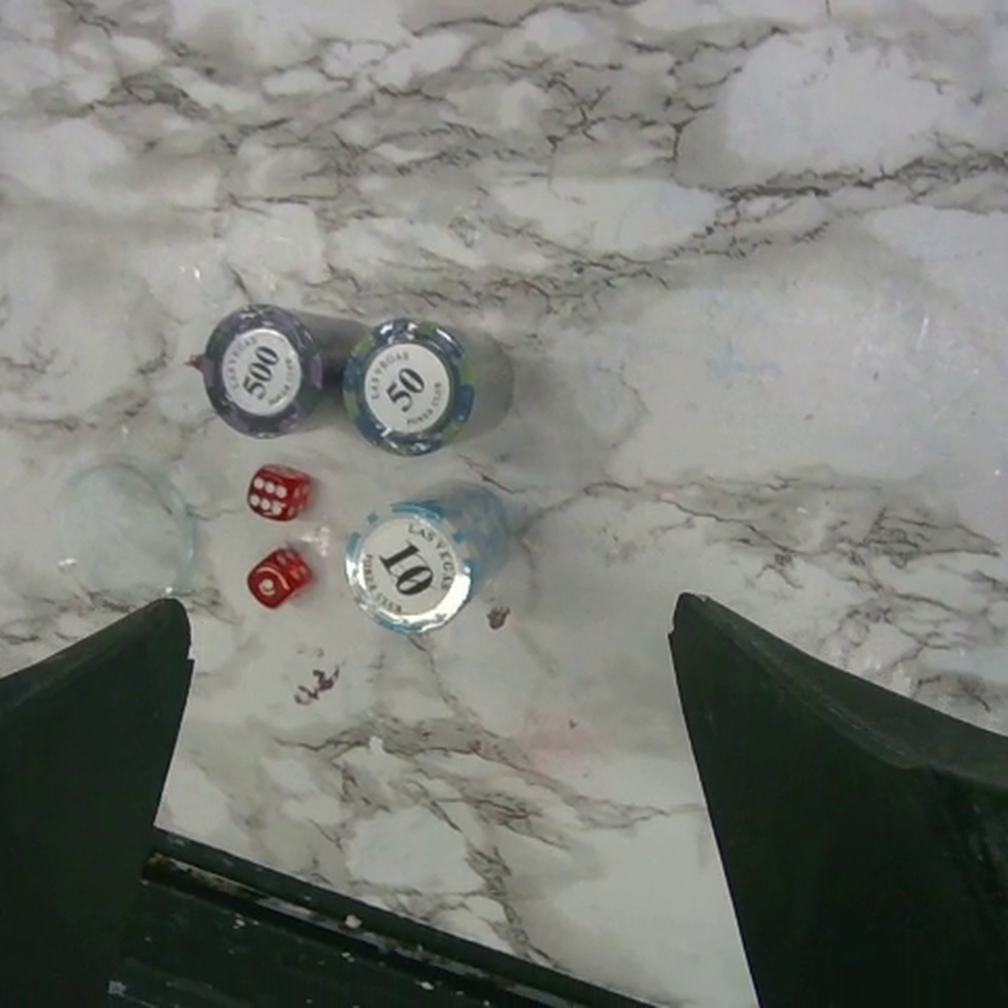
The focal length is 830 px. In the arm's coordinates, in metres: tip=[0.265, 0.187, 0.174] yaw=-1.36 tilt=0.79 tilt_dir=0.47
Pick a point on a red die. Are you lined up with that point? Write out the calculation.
Red die: at (280, 492)
Going straight down, the gripper lands at: (555, 516)
Offset right in the image ≈ -0.100 m
Offset up in the image ≈ 0.009 m
Image right, in the arm's axes = (cos(yaw), sin(yaw)) = (cos(-1.36), sin(-1.36)) = (0.209, -0.978)
Image up, in the arm's axes = (-sin(yaw), cos(yaw)) = (0.978, 0.209)
Move = offset right × image right + offset up × image up = -0.100 × (0.209, -0.978) + 0.009 × (0.978, 0.209) = (-0.012, 0.100) m
New position = tip + move = (0.265, 0.187) + (-0.012, 0.100) = (0.253, 0.287) m
Distance to move = √((-0.012)² + 0.100²) = 0.101 m
Lined up (within 0.02 m)? 0.101 ≥ 0.02, so no
